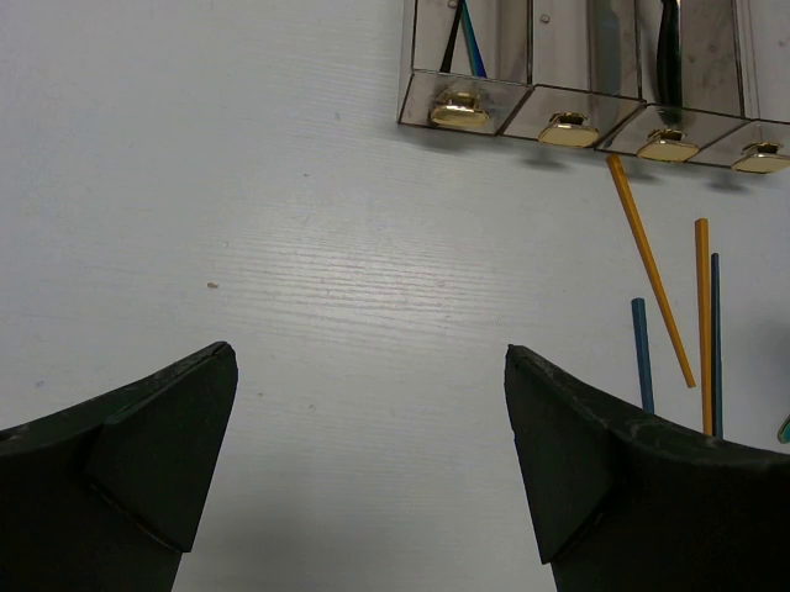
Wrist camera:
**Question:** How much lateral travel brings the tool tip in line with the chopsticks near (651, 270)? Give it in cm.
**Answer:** right by 20.7 centimetres

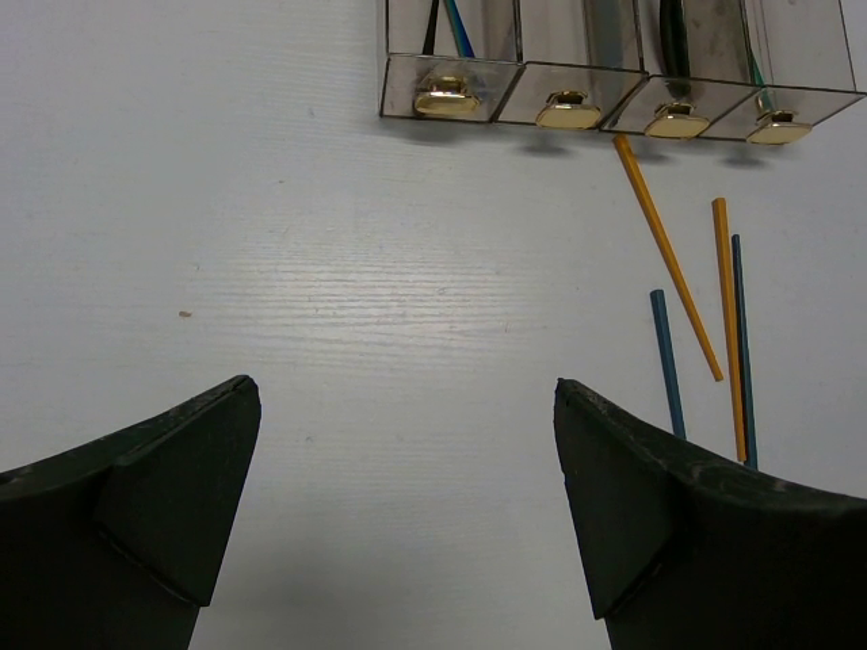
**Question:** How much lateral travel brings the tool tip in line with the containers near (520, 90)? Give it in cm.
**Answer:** right by 6.4 centimetres

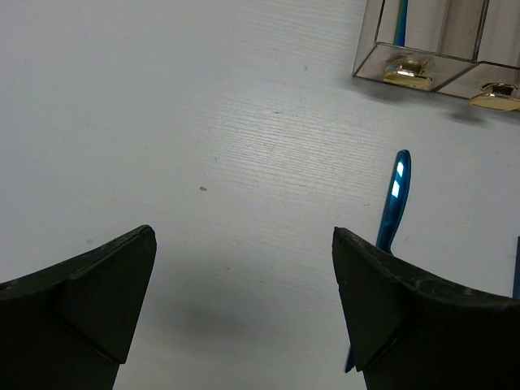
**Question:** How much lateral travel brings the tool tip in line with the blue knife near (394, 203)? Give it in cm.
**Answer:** right by 13.8 centimetres

